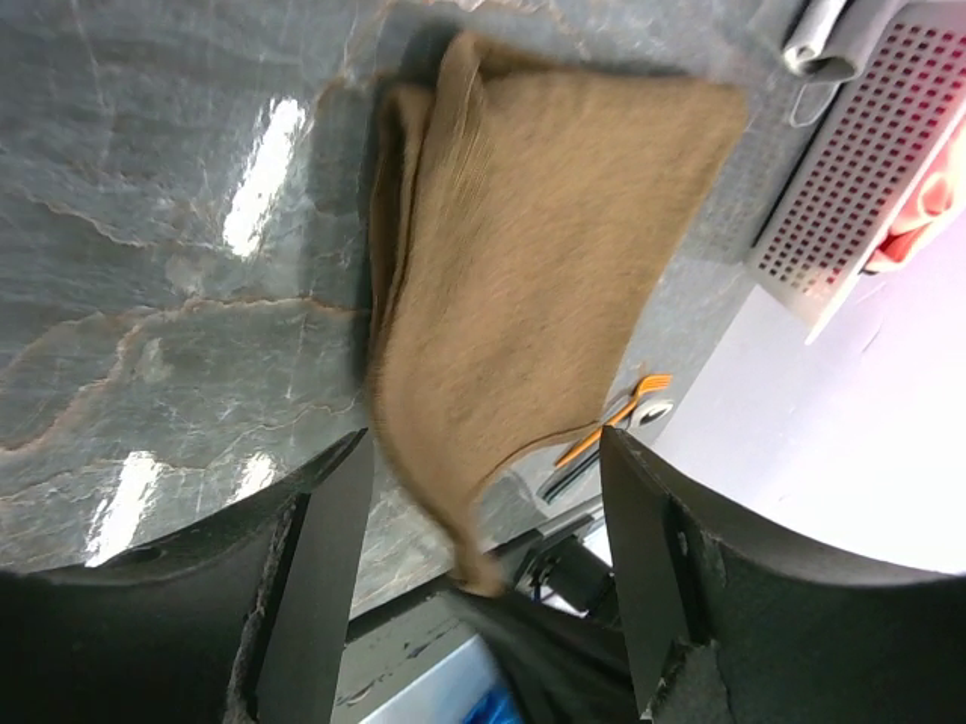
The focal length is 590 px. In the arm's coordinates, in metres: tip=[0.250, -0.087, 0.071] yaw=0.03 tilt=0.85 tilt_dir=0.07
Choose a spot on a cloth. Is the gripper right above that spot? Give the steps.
Cloth: at (541, 187)
Spot straight below the gripper: (315, 315)
Gap right in the picture ≈ 0.098 m
Gap up in the picture ≈ 0.001 m
Picture right, in the arm's axes = (cos(yaw), sin(yaw)) = (cos(0.03), sin(0.03)) = (1.000, 0.030)
Picture up, in the arm's axes = (-sin(yaw), cos(yaw)) = (-0.030, 1.000)
Move = gap right × picture right + gap up × picture up = 0.098 × (1.000, 0.030) + 0.001 × (-0.030, 1.000) = (0.098, 0.004) m
Target = tip + move = (0.250, -0.087) + (0.098, 0.004) = (0.348, -0.083) m
Length of the move = √(0.098² + 0.004²) = 0.098 m
Lined up (within 0.02 m)? 0.098 ≥ 0.02, so no
